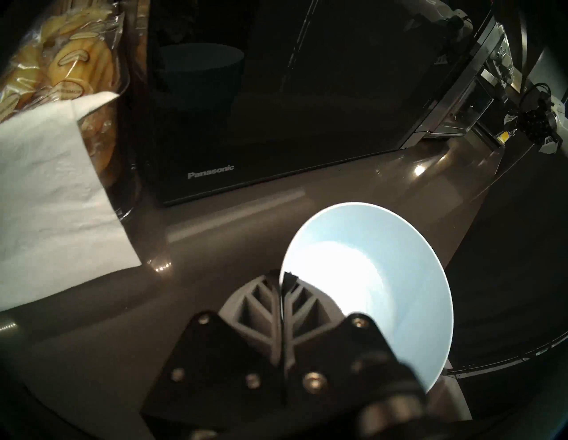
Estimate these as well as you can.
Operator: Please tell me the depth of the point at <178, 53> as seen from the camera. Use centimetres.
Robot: 8.9 centimetres.
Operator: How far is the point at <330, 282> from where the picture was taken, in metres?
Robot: 0.160 metres.
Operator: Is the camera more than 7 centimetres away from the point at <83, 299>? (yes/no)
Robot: Yes.
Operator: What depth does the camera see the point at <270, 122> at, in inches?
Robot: 6.5 inches.
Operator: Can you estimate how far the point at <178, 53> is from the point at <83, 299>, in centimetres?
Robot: 16.3 centimetres.
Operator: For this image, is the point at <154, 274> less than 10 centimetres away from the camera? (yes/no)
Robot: No.
